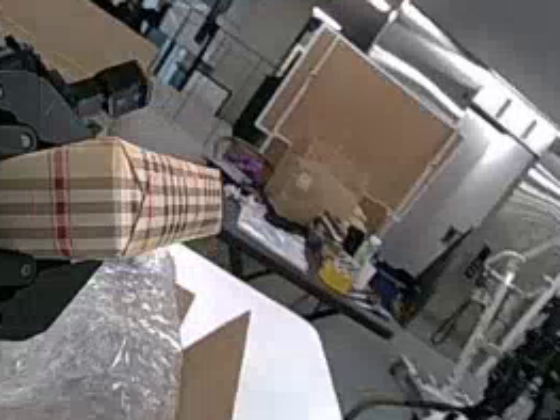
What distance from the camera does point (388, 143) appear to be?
3581mm

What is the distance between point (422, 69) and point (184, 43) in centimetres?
327.1

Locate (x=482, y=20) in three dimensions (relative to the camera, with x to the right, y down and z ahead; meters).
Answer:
(1.644, -1.544, 3.675)

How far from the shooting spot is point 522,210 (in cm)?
453.1

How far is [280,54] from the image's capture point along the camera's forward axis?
6259mm

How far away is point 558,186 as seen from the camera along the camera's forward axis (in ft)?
15.336

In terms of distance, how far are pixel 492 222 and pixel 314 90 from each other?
2377 millimetres

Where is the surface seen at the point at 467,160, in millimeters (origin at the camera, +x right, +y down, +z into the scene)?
(1977, -519, 4818)

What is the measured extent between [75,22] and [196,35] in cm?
357.6

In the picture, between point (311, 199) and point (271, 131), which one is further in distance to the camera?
point (271, 131)

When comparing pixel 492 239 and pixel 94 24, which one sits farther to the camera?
pixel 492 239

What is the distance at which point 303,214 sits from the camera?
6.219ft

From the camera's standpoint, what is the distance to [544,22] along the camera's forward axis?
10.473 feet

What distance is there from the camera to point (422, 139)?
3.604 meters

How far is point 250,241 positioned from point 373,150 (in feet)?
7.994

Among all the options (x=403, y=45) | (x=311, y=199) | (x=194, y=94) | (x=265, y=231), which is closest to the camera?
(x=265, y=231)

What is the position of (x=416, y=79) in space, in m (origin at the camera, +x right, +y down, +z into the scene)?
(1.357, -1.296, 4.545)

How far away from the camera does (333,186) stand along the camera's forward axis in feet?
6.307

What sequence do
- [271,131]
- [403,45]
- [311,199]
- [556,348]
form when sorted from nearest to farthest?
[311,199] < [556,348] < [271,131] < [403,45]

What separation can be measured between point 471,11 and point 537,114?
1.404m

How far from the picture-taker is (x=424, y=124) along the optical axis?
11.715ft

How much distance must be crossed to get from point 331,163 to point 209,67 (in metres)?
4.802
